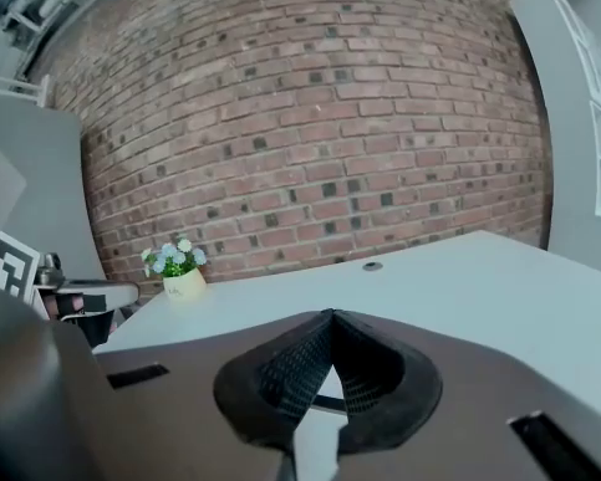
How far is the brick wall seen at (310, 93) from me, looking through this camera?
46.3 cm, roughly.
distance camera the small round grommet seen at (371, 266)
Around 50.4 cm.
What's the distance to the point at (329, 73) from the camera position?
43.8 cm or so.
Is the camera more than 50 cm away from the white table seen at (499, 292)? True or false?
false
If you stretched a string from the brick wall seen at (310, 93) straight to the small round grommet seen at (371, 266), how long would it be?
approx 54.1 cm
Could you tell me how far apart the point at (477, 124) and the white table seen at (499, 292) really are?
I get 62.0 cm.
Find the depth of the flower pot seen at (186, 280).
52.5 cm, roughly.
